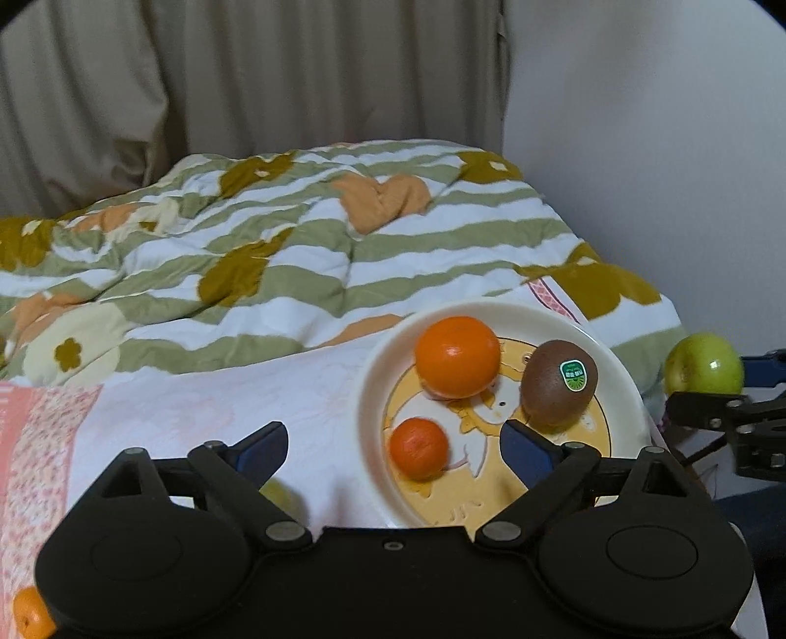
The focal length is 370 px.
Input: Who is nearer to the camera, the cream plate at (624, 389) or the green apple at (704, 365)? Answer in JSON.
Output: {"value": "green apple"}
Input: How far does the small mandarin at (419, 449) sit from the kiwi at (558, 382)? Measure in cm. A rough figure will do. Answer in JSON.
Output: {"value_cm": 10}
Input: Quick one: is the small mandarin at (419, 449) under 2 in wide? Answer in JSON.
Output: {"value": true}
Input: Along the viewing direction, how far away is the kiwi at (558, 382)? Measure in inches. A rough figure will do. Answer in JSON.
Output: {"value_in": 8}
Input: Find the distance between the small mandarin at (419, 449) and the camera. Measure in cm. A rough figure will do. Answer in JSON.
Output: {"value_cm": 20}
